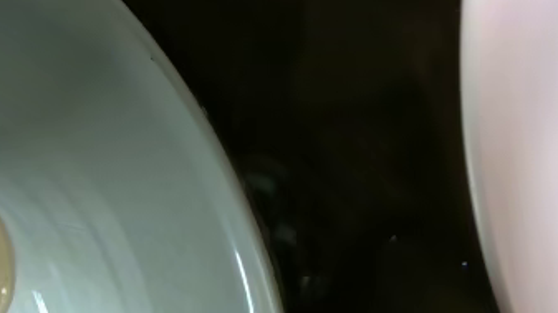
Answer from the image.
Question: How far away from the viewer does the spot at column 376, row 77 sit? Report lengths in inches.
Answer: 3.6

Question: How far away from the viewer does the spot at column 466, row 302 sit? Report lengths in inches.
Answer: 3.5

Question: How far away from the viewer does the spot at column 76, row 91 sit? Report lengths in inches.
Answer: 4.1

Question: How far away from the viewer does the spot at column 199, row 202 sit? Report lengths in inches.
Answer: 3.9

